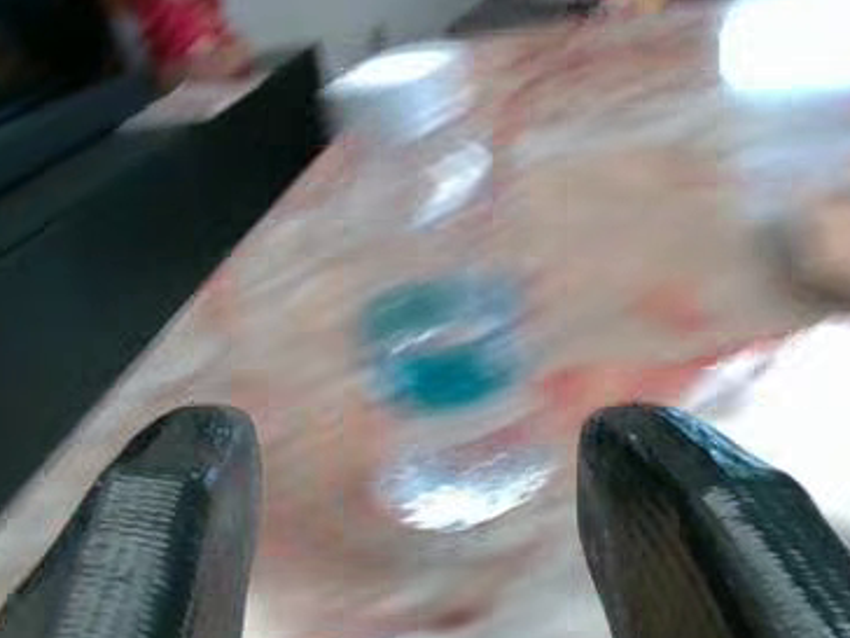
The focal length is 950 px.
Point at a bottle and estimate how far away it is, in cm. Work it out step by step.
Location: (440, 321)
Edge pixels: (396, 51), (470, 527)
Size in pixels = sqrt((470 - 396)^2 + (527 - 51)^2) = 482 px
True size: about 13.9 cm
Distance = focal length * true size / size in pixels = 950 * 13.9 / 482 = 27.4 cm
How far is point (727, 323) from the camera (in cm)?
36.4
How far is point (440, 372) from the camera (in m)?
0.260
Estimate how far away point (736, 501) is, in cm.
7.1
